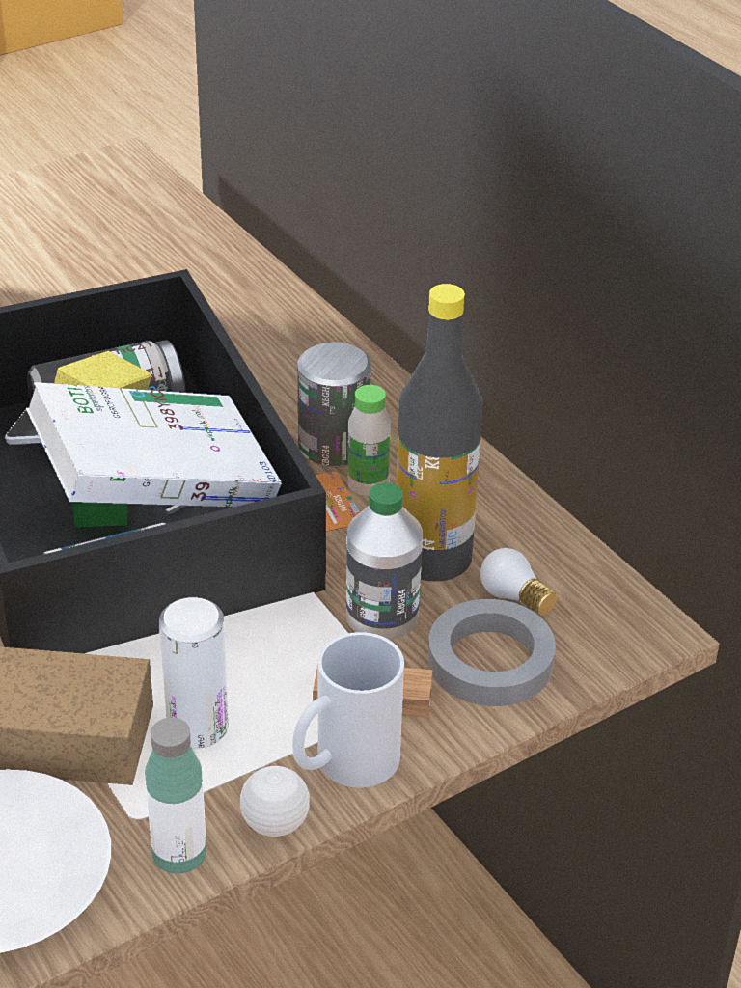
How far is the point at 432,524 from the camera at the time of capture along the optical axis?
1.684m

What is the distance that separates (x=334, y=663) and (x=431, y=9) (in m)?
0.751

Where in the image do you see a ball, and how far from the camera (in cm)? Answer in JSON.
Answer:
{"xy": [274, 801], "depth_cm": 145.0}

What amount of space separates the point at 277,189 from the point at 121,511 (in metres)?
0.699

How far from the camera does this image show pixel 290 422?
1.918 metres

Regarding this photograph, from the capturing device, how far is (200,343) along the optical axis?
190.3cm

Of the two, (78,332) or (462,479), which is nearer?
(462,479)

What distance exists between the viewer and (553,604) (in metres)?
1.679

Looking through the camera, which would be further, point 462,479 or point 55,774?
point 462,479

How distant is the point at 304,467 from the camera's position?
1.667m

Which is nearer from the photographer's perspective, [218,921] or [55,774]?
[55,774]

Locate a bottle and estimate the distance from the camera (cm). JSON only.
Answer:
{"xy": [369, 440], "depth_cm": 178.1}

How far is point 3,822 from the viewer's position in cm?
148.6

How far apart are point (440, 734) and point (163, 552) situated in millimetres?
292

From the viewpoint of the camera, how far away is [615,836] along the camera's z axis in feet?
7.095

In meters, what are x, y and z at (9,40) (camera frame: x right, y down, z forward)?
(-0.870, -1.093, 4.370)

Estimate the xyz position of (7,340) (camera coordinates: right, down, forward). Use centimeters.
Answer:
(-37.6, -15.9, 187.6)

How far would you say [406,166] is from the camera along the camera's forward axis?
203.7 cm

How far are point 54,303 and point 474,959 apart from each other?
1.063 m
